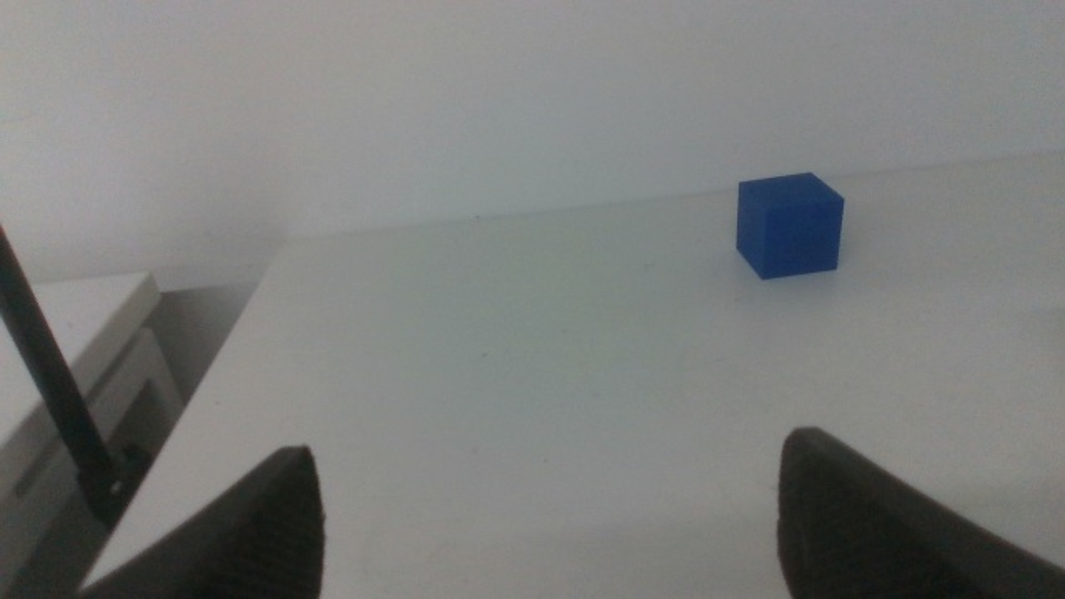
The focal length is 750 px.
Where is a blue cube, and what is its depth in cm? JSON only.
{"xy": [789, 218], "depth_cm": 48.6}
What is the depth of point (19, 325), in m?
0.42
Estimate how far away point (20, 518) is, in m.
0.44
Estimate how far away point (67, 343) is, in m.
0.54
